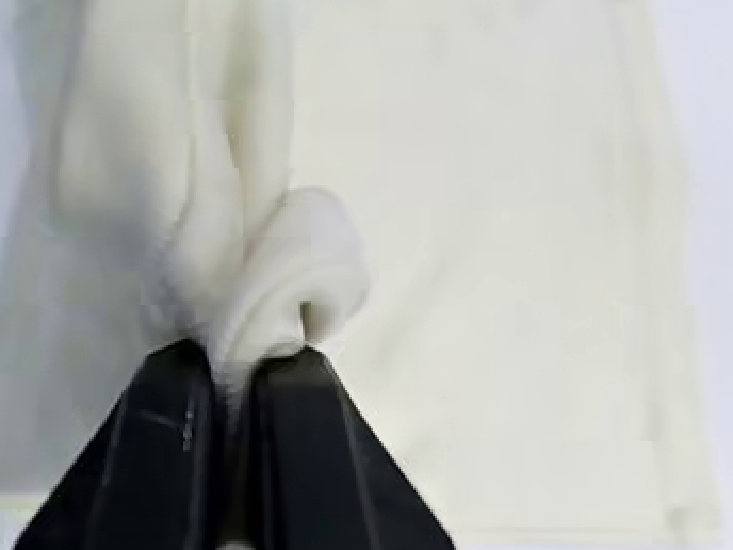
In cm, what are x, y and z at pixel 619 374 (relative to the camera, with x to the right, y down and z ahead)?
(9.7, 4.0, 27.8)

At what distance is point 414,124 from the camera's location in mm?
278

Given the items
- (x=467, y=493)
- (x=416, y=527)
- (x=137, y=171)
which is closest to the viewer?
(x=416, y=527)

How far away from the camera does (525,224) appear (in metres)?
0.28

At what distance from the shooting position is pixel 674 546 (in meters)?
0.26

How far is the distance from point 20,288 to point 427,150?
0.17m

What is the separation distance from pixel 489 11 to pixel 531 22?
20 millimetres

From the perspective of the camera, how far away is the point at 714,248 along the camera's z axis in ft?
1.02

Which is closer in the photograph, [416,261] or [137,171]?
[137,171]

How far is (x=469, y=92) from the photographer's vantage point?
292 mm

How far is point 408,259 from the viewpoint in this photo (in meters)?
0.26

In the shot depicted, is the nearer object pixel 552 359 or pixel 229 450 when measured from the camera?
pixel 229 450

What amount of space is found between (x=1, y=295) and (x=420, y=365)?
0.15 meters

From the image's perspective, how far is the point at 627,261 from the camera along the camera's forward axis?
295 mm

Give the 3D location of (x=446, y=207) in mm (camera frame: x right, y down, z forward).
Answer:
(31, -27, 271)

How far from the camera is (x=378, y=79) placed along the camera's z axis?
27.9 cm

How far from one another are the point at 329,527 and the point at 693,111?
0.32 m

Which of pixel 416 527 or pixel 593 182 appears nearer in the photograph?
pixel 416 527

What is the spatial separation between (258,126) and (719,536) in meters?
0.26

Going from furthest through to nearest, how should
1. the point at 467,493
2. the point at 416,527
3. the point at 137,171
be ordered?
the point at 467,493 → the point at 137,171 → the point at 416,527

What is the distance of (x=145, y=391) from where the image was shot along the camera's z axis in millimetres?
68

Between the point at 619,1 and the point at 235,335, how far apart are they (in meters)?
0.32

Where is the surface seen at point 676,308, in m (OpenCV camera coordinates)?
(0.125, 0.014, 0.296)
